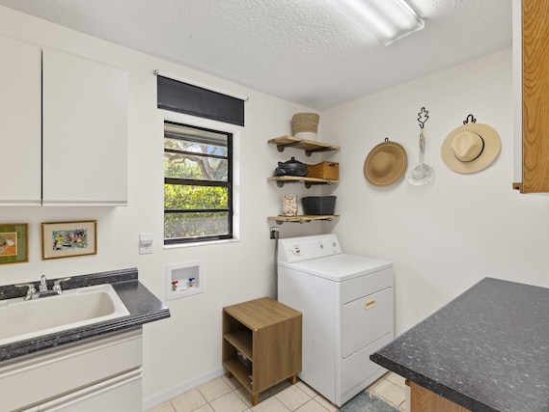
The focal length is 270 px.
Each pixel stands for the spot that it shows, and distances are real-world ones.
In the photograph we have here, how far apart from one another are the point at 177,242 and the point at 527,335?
2.02 metres

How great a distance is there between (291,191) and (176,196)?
3.88 feet

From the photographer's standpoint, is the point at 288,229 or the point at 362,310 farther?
the point at 288,229

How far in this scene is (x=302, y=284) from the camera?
2205mm

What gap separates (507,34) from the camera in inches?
68.8

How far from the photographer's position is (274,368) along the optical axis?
2006 millimetres

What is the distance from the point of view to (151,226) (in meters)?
1.90

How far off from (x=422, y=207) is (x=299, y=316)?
135 cm

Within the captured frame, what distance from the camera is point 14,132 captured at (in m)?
1.22

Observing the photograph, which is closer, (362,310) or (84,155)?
(84,155)

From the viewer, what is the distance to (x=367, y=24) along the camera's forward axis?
1583mm

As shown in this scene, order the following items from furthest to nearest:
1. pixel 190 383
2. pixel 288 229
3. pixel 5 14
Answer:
pixel 288 229
pixel 190 383
pixel 5 14

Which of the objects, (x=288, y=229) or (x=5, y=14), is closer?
(x=5, y=14)

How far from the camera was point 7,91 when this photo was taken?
1.20 metres

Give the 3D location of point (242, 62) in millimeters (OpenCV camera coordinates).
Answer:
(-242, -1067, 1996)

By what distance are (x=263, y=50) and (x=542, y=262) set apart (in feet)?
7.48

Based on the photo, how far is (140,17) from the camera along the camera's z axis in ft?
4.95

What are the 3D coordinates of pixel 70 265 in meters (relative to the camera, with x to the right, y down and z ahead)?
(-1.24, 0.36, 1.58)

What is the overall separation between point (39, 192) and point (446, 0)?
7.53ft

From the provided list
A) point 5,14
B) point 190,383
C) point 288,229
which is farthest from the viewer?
point 288,229

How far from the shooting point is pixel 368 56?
1965mm

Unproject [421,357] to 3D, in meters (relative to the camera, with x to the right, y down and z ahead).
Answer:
(0.46, 0.48, 0.88)

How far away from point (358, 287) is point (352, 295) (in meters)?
0.09
